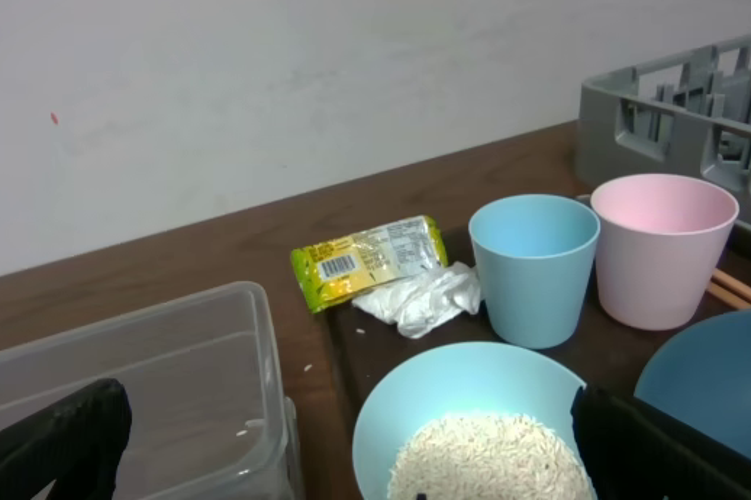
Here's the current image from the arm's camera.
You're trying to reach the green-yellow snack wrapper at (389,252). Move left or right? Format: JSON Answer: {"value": "right"}
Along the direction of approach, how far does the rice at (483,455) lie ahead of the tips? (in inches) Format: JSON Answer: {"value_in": 3.8}
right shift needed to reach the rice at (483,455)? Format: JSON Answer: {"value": true}
